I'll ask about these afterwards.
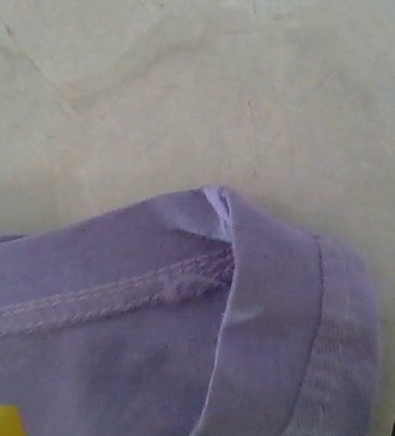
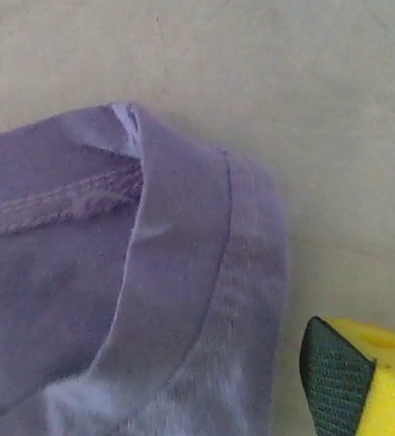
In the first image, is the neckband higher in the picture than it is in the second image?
no

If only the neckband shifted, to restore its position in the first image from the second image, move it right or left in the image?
right

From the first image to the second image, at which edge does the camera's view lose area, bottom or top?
top

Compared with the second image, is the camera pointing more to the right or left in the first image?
left

